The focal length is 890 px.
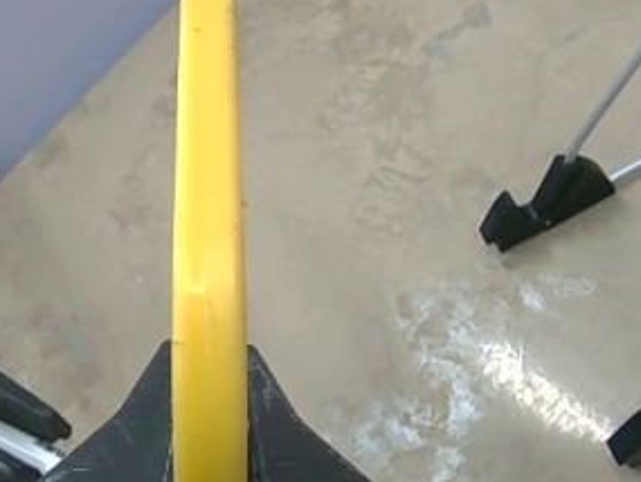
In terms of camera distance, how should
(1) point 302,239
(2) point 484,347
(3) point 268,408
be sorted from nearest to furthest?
1. (3) point 268,408
2. (2) point 484,347
3. (1) point 302,239

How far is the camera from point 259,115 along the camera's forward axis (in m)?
0.72

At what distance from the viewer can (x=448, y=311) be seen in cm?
52.0

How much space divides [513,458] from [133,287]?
33.9cm

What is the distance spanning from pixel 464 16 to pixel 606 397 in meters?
0.32

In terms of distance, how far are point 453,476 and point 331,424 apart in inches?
3.27

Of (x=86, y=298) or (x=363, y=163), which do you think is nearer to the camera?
(x=363, y=163)

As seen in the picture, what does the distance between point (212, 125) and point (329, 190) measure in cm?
54.6

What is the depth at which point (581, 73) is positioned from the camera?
0.57 m

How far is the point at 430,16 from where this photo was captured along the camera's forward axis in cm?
67.9

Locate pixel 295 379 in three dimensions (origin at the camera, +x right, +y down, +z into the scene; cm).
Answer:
(-1.6, 8.5, 54.7)

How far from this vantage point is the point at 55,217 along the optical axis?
2.599 feet

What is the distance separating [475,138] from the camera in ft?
1.93

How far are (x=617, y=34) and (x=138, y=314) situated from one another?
14.95 inches

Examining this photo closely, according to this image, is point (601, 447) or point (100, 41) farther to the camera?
point (100, 41)

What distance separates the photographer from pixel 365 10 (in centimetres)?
72.8

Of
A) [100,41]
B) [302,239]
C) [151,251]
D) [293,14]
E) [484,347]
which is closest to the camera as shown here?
[484,347]

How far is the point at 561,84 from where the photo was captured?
57.7 centimetres

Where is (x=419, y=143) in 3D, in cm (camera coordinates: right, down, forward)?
(6.5, -6.6, 61.1)

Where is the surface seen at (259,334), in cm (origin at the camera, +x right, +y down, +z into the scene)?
(-4.1, 6.2, 58.4)

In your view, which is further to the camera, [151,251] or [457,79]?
[151,251]

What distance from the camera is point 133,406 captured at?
113 millimetres

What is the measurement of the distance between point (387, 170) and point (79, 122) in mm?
390
